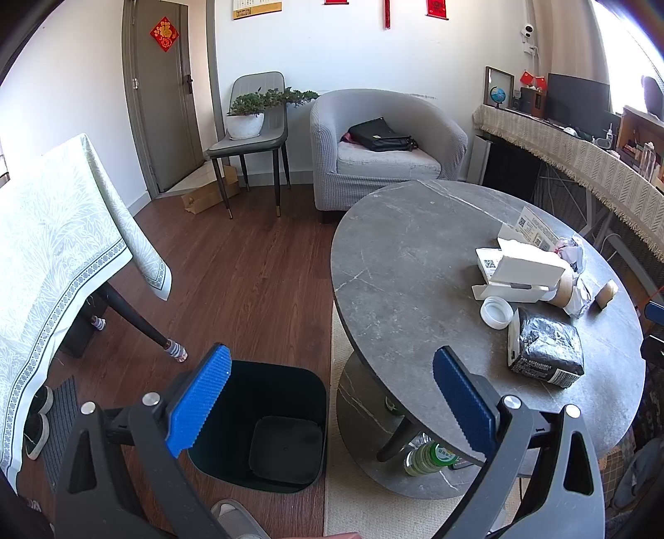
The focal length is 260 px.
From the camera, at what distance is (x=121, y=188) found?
142.8cm

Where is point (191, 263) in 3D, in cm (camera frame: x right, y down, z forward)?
(-66.3, -5.5, 109.2)

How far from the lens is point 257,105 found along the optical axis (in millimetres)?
1000

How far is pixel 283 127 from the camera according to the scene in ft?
4.206

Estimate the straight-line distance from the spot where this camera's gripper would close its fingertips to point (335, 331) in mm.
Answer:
689

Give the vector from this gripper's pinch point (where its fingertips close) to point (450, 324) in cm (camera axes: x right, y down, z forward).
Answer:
(9.8, 0.6, 5.6)

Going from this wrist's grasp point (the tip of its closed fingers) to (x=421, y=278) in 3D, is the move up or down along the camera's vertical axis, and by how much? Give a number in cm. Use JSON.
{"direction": "up", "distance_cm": 3.1}

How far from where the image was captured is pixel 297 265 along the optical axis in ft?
3.467

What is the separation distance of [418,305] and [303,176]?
1637 mm

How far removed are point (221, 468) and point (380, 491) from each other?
366 millimetres

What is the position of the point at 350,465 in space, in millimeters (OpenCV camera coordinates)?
(49, 463, 491)

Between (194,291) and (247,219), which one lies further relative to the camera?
(247,219)

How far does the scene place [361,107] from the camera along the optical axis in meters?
1.236

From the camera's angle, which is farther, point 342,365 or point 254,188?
point 254,188

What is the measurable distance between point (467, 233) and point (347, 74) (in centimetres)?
148.0

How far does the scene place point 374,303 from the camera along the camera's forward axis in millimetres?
207

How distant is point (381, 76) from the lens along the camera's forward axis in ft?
3.912

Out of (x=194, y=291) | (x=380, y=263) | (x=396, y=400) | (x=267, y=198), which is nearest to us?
(x=396, y=400)

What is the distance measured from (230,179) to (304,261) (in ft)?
3.212

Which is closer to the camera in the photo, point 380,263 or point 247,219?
point 380,263

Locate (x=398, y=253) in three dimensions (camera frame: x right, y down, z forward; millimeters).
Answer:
(70, -21, 256)

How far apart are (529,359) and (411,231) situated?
19.7 centimetres

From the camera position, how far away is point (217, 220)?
139.0 centimetres

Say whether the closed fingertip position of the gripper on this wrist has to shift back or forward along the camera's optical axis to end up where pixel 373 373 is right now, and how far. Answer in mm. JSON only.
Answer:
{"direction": "forward", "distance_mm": 31}

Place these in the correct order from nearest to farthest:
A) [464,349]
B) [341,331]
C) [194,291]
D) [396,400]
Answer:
1. [396,400]
2. [464,349]
3. [341,331]
4. [194,291]

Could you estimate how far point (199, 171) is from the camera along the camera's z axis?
7.304 feet

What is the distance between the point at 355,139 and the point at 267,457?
1.428 metres
